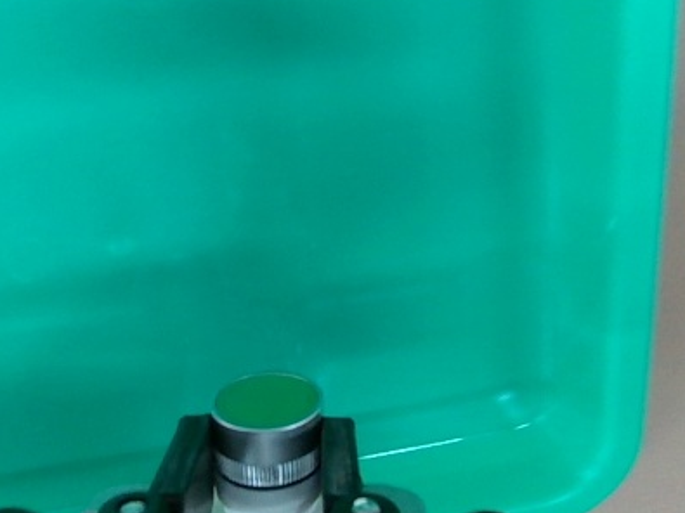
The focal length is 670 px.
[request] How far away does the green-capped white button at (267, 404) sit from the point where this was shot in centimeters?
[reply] 15.3cm
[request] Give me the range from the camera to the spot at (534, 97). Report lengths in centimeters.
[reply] 21.4cm
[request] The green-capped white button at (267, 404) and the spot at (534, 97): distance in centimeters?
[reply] 13.0cm
